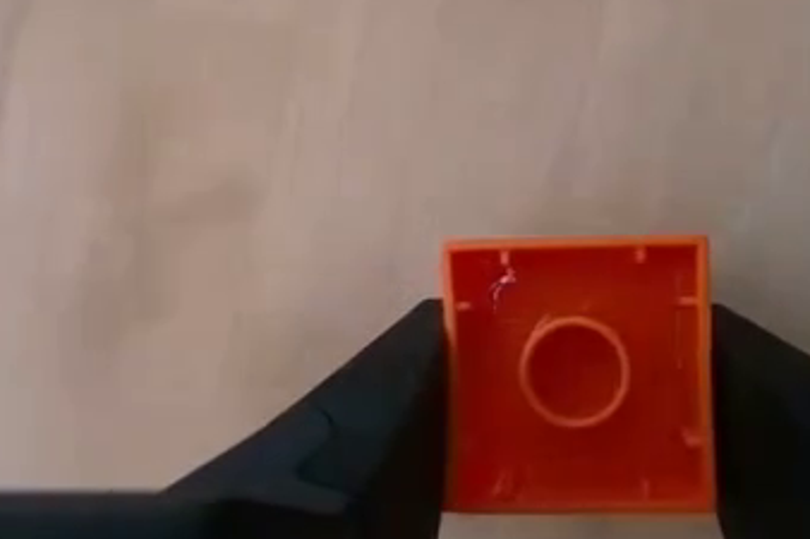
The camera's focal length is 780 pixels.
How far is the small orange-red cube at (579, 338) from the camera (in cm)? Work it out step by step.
Real size ≈ 3.2 cm
Endpoints: (578, 238), (581, 511)
Apparent size = sqrt((581 - 578)^2 + (511 - 238)^2) = 273 px
Distance = focal length * real size / apparent size = 780 * 3.2 / 273 = 9.1 cm
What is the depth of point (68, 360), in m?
0.122
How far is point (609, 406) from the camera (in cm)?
9.0
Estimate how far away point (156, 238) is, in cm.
12.2
